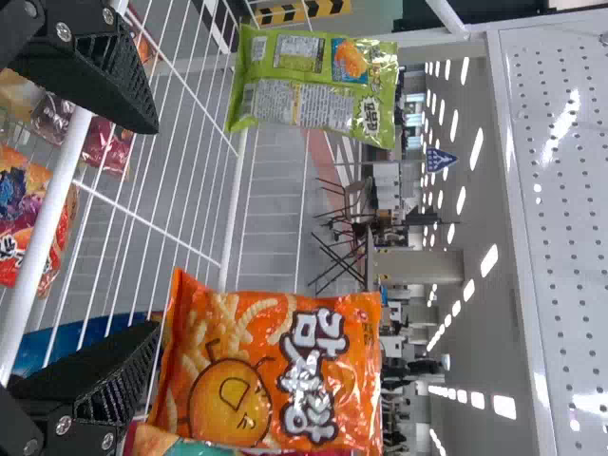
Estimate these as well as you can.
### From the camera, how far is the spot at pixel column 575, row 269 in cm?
38.8 cm.

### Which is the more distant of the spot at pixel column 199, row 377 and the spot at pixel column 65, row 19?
The spot at pixel column 199, row 377.

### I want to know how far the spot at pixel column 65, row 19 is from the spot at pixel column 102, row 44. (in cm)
1.5 cm.

